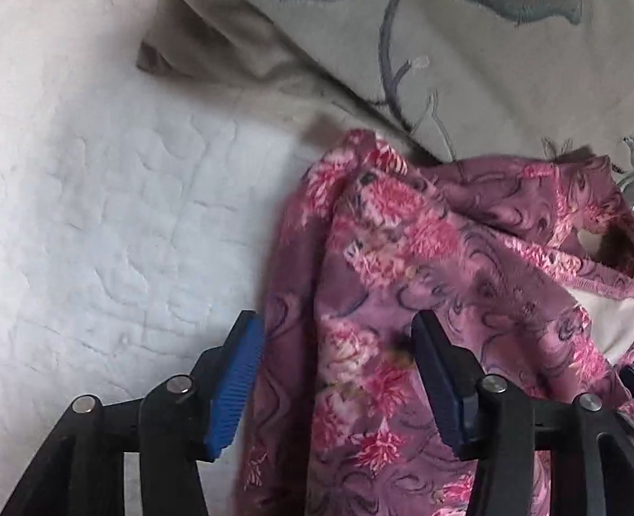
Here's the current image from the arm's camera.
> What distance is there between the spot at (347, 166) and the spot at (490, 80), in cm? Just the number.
7.8
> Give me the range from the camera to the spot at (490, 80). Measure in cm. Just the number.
12.3
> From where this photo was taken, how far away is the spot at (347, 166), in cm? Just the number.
12.8
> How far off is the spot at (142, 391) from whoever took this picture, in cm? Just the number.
12.1
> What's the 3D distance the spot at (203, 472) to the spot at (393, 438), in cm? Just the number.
8.6
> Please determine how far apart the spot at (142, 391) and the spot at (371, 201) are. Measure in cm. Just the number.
11.9
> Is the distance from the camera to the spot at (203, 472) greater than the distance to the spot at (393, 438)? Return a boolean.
True
